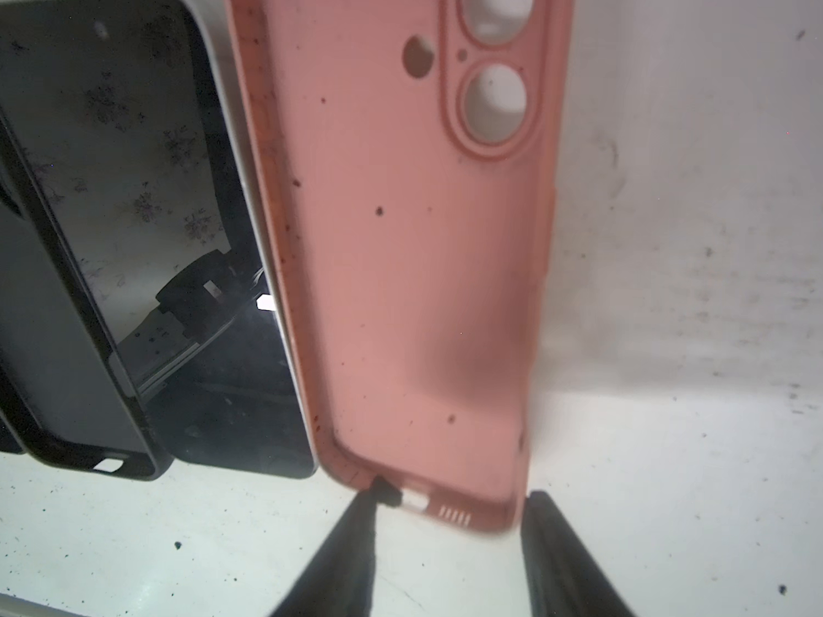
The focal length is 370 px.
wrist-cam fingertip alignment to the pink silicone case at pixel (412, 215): left: 0.8 centimeters, up: 6.1 centimeters
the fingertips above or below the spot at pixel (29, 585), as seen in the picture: above
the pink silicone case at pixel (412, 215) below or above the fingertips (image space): above
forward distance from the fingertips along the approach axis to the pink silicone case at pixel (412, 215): 3.6 centimeters
